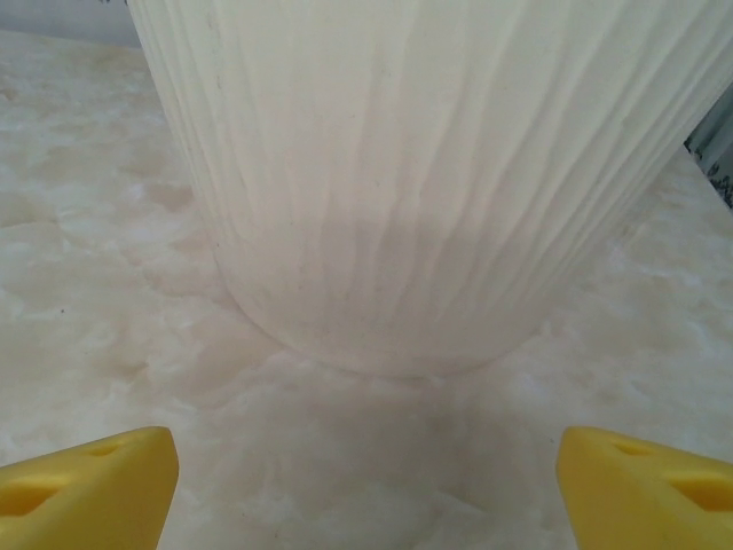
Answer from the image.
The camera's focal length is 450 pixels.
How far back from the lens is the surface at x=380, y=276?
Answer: approx. 16.6 centimeters
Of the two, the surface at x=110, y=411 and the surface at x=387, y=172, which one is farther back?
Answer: the surface at x=110, y=411
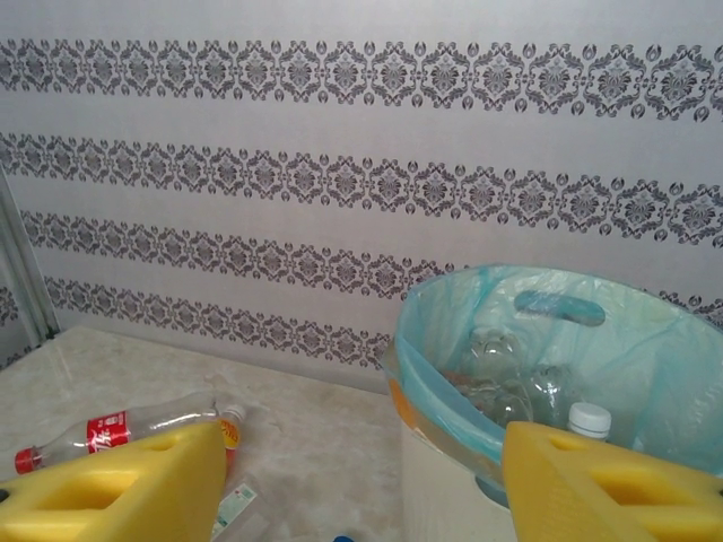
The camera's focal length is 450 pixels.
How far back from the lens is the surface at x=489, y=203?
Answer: approx. 55.7 centimeters
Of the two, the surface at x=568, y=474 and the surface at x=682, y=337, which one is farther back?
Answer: the surface at x=682, y=337
